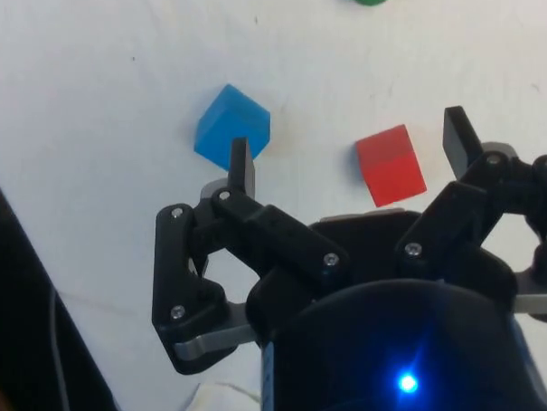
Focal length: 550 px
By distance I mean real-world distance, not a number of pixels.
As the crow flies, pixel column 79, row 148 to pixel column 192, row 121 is 12 centimetres.
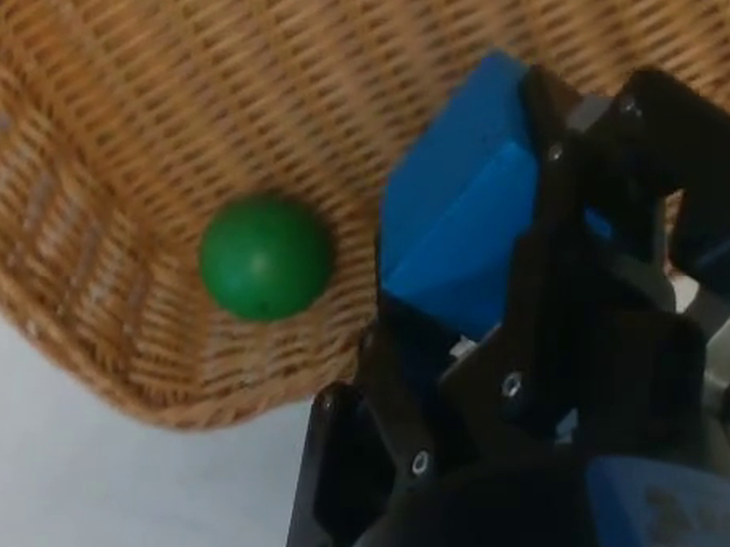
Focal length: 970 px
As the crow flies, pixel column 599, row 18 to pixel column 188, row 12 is 13 centimetres.
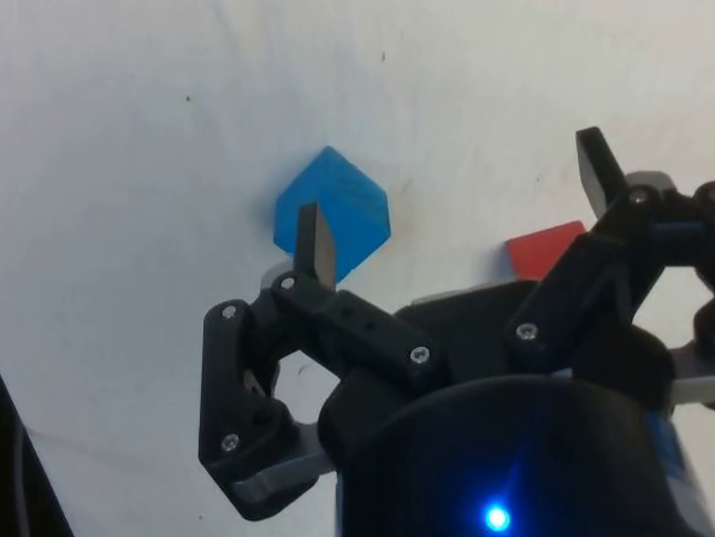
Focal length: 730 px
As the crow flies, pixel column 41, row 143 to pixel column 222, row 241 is 12 centimetres.
